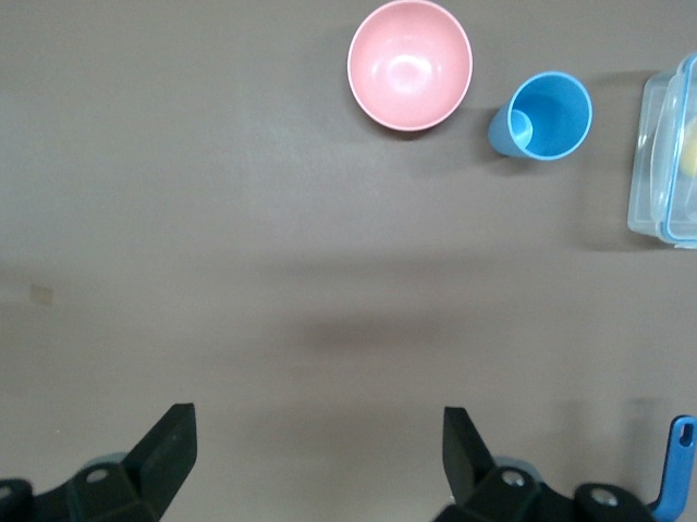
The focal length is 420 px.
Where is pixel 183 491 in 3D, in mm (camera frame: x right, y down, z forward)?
(-239, 325, 594)

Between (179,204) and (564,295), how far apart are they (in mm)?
507

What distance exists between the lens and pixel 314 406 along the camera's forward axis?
22.47 inches

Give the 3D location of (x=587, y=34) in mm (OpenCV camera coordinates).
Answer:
(280, -271, 494)

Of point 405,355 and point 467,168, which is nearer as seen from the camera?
point 467,168

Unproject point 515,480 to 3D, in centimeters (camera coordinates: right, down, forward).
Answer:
(4.0, 5.3, 10.2)

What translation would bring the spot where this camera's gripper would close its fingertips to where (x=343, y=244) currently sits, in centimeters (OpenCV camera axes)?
(0.1, -8.3, 37.1)

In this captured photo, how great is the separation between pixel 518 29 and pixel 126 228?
21.17 inches

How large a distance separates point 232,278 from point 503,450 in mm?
438

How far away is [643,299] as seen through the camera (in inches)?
21.48

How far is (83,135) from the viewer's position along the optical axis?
0.52m

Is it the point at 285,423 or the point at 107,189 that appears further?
the point at 285,423

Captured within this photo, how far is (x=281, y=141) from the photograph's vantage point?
0.52 m

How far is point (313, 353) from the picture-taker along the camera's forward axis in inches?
21.99

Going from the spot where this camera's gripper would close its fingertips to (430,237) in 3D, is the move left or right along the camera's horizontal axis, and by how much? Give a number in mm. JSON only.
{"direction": "right", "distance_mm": 111}

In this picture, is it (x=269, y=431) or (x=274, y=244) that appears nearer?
(x=274, y=244)

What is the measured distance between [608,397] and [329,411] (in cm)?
37.9

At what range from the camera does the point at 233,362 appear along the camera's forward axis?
561 millimetres

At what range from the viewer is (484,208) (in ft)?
1.73

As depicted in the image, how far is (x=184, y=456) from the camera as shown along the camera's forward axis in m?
0.14

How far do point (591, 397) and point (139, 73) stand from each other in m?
0.71

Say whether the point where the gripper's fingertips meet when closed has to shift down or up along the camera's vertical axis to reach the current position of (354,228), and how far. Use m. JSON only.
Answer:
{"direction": "up", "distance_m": 0.102}

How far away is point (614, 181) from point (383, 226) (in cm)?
29.3

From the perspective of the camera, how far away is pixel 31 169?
52.2 centimetres

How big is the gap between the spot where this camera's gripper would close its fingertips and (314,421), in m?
0.44
